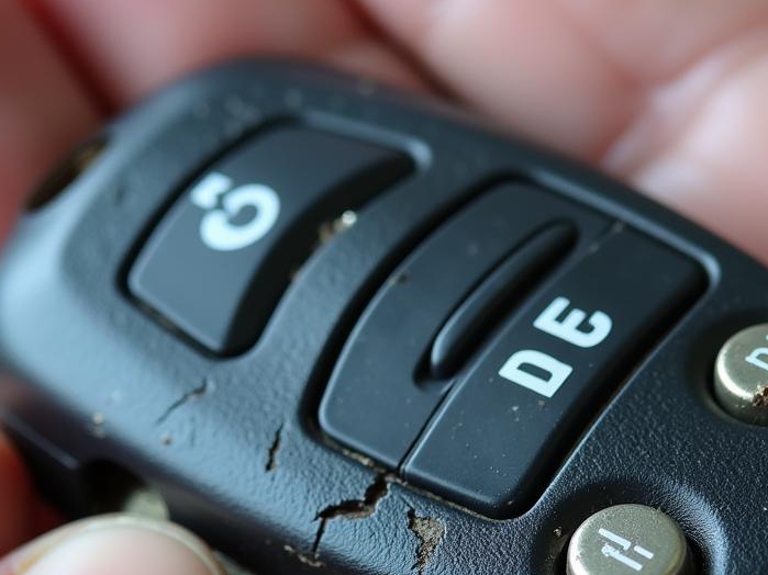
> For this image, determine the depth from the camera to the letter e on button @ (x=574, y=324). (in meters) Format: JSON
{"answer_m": 0.130}
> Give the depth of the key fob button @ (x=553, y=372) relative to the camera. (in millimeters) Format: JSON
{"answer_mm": 128}
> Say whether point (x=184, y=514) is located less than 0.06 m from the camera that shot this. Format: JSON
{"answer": false}
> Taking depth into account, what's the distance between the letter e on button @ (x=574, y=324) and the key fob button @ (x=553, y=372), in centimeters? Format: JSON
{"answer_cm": 0.4}
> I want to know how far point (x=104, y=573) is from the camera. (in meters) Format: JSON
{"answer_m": 0.128}
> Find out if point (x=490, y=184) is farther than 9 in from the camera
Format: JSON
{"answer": false}
